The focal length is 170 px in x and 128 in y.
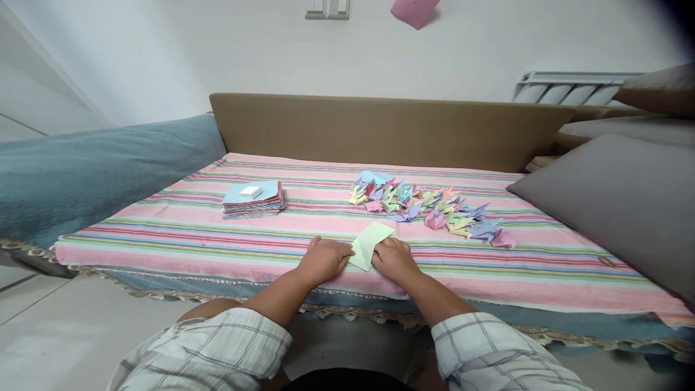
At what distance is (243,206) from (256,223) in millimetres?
71

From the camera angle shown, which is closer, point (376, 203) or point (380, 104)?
point (376, 203)

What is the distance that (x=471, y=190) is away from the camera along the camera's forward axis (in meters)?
0.651

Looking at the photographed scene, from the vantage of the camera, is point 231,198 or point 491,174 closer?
point 231,198

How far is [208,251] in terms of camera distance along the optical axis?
38.6 centimetres

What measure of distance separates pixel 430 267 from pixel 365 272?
5.34 inches

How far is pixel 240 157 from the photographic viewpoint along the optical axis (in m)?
0.863

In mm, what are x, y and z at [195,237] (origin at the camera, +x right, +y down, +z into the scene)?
(-347, 130, 415)

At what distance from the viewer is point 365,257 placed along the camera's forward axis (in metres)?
0.366

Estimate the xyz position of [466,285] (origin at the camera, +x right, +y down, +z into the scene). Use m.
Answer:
(0.247, 0.230, 0.340)

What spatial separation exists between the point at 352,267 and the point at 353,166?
477mm

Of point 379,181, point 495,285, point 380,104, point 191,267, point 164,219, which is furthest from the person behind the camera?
point 380,104

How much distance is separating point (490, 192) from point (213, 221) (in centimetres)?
92.8

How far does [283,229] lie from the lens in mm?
441

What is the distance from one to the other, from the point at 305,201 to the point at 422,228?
383 mm

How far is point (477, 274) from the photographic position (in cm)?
34.9

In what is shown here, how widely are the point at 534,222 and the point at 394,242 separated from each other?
1.483 feet

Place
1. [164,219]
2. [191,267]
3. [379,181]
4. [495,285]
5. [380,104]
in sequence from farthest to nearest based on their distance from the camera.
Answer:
[380,104] → [379,181] → [164,219] → [191,267] → [495,285]

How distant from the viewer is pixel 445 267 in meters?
0.358

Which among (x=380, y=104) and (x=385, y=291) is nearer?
(x=385, y=291)

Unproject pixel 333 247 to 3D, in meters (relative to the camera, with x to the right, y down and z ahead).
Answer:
(-0.014, 0.129, 0.332)

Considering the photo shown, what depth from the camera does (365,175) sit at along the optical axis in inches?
27.22

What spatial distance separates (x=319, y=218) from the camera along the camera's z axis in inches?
18.68
